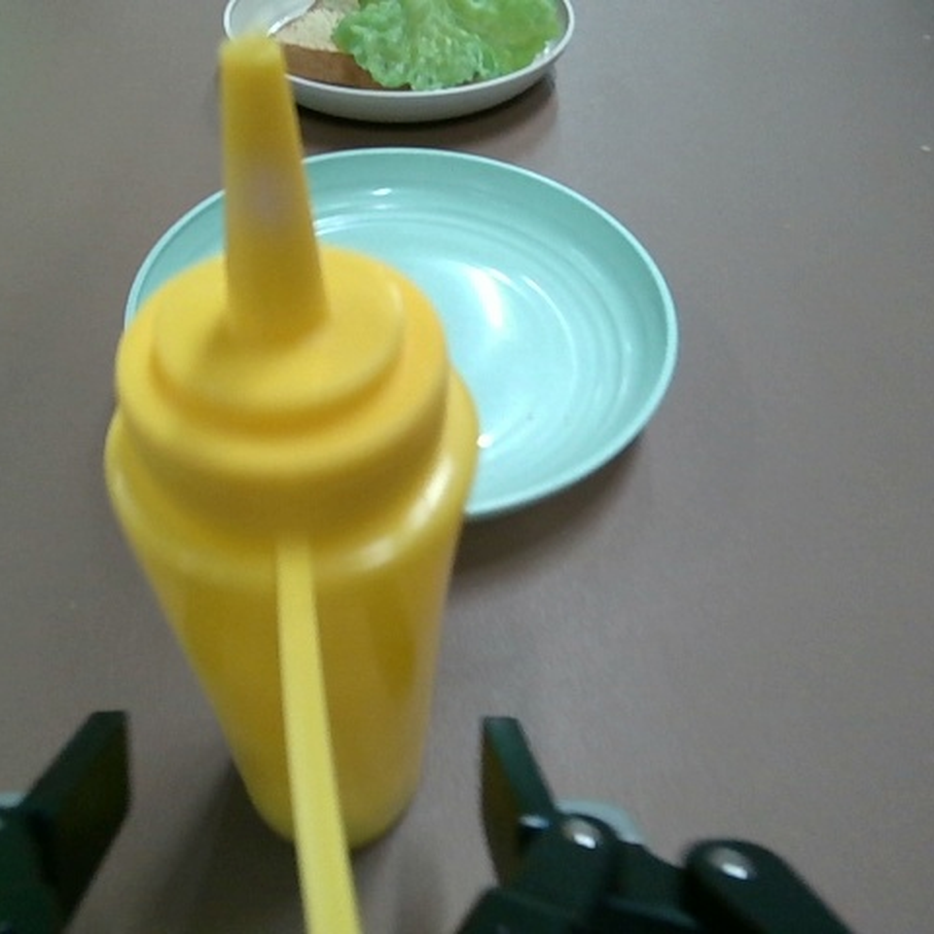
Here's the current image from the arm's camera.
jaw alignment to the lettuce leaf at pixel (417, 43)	4.3 cm to the right; 25.2 cm up
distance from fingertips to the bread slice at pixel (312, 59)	37.5 cm
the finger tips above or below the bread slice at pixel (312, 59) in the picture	below
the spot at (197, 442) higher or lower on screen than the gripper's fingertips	higher
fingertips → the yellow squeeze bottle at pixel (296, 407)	11.0 cm
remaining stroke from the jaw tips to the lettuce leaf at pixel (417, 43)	25.2 cm
